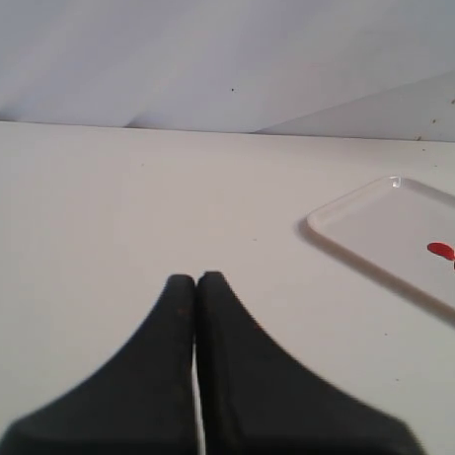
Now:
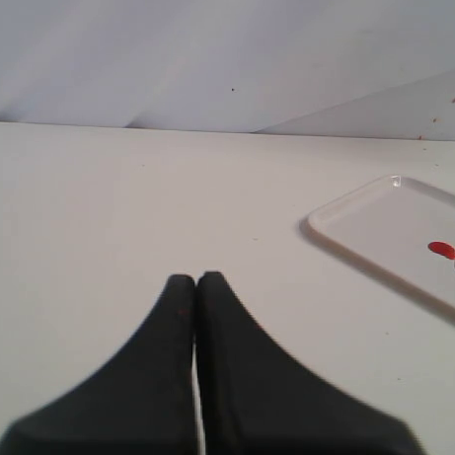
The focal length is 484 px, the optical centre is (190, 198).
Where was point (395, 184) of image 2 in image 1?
[394, 184]
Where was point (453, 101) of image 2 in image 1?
[452, 102]
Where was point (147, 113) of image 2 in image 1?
[147, 112]
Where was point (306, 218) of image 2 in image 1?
[305, 219]
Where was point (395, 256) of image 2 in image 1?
[394, 256]
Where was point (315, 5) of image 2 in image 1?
[315, 5]
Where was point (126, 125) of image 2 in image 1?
[126, 125]
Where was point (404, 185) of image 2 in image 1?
[403, 185]
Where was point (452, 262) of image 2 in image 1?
[451, 262]
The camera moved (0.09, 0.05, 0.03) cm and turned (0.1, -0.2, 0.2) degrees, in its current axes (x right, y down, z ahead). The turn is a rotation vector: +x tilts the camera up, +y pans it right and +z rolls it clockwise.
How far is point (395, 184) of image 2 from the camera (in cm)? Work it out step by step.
Same point in image 1: (394, 184)
Lens distortion: small
With the camera's turn undone = (394, 184) rotated by (-0.1, 0.2, -0.2) degrees = (396, 184)
Shift in x = 396 - 395 = 1 px, too small to triangulate
Estimated depth ≈ 57.6 cm
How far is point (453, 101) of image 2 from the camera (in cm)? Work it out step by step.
Same point in image 1: (452, 102)
Lens distortion: small
With the camera's turn undone = (452, 102) rotated by (-0.1, 0.2, -0.2) degrees = (454, 102)
Shift in x = 454 - 453 = 1 px, too small to triangulate
Estimated depth ≈ 66.6 cm
